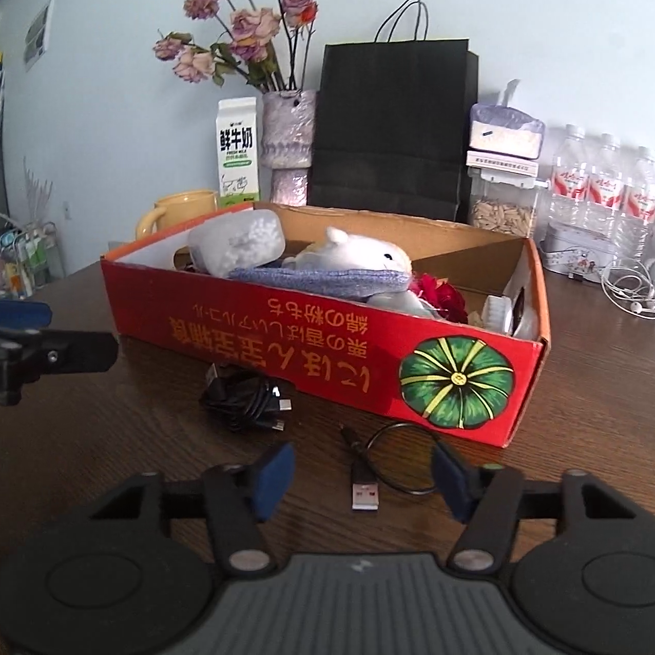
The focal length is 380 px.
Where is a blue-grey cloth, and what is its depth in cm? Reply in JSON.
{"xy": [352, 285], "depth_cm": 20.3}
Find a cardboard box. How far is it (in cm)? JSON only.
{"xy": [460, 380], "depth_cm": 18.8}
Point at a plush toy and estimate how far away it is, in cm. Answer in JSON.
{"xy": [343, 250], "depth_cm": 24.3}
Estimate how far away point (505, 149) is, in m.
0.438
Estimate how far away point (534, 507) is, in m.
0.085
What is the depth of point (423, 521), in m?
0.164
